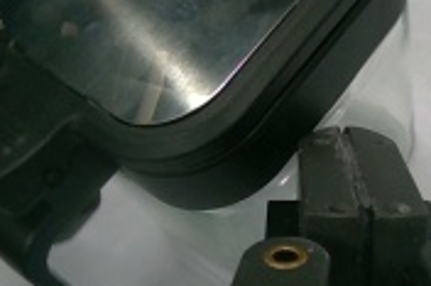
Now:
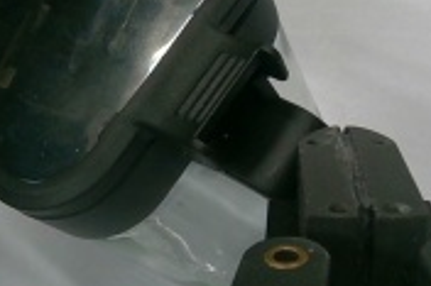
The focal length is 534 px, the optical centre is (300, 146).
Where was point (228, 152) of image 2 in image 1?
moved
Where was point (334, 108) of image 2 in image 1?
out of view
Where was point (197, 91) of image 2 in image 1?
moved
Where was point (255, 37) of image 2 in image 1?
moved
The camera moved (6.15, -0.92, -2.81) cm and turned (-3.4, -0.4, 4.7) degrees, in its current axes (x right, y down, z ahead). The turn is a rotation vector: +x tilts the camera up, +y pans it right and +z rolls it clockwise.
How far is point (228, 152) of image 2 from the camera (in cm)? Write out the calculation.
Match in image 1: it moved, so can't triangulate
Estimated depth ≈ 9.4 cm
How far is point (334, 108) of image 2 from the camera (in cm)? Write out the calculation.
Match in image 1: out of view, so can't triangulate
Estimated depth ≈ 19.0 cm
